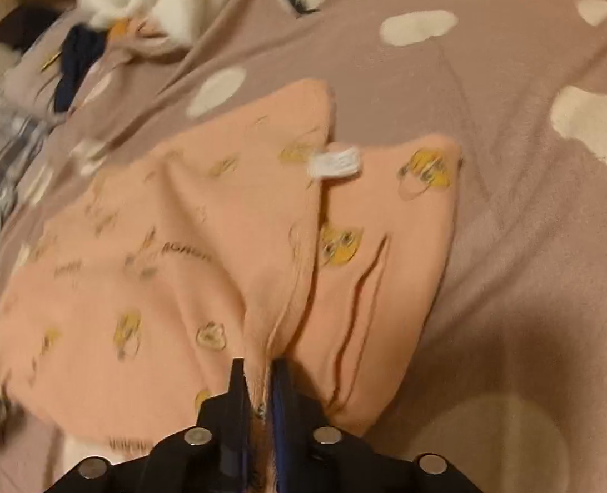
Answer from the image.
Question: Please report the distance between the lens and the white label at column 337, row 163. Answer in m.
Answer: 0.160 m

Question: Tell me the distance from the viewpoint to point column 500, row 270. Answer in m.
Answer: 0.111 m

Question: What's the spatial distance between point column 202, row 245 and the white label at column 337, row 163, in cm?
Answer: 7.5 cm

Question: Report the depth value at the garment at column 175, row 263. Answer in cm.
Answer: 15.1 cm

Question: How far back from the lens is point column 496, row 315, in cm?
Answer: 10.4 cm

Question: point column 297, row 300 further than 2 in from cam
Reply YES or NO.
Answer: YES

